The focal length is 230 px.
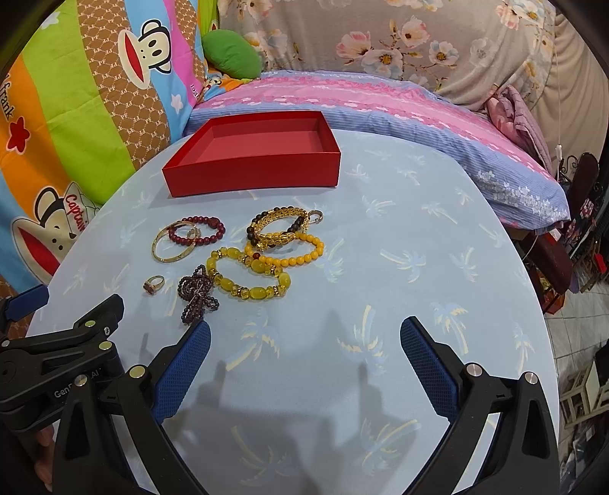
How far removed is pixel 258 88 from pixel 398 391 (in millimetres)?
933

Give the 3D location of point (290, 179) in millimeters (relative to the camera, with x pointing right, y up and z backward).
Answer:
(-19, 99, -294)

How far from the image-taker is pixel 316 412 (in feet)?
0.45

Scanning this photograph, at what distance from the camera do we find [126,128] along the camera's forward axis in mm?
324

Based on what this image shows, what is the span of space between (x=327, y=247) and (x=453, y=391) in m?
0.19

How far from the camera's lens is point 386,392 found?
14.5 cm

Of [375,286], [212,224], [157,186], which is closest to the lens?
[375,286]

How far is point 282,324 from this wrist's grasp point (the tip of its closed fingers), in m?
0.06

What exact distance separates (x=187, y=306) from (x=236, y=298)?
0.04 m

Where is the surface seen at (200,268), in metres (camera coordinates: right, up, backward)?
(-0.101, -0.012, -0.210)

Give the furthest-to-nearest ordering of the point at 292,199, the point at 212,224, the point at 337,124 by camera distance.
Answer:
the point at 337,124
the point at 292,199
the point at 212,224

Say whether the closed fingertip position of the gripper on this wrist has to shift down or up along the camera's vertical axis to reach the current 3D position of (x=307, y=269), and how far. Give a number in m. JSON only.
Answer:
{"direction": "up", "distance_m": 0.024}

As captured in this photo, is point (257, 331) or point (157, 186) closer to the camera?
point (257, 331)

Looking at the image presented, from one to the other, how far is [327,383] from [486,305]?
0.18 metres

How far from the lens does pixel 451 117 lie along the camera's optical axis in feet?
2.11

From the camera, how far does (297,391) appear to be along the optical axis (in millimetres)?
148

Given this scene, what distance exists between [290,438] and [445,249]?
0.24 m

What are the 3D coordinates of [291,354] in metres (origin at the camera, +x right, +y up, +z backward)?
(-0.011, -0.074, -0.167)

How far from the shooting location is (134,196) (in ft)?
1.01

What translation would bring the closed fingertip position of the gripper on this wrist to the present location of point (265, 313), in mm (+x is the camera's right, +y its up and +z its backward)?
(-34, -11, -61)

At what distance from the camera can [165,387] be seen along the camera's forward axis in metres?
0.06

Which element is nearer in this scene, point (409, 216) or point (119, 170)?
point (409, 216)

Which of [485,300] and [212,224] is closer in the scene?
[485,300]

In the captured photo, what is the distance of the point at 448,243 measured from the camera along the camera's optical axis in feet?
0.80

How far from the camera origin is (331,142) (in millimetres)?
322

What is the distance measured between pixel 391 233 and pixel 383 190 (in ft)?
0.29

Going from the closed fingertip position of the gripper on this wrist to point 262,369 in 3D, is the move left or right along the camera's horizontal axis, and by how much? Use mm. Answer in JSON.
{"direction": "left", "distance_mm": 33}
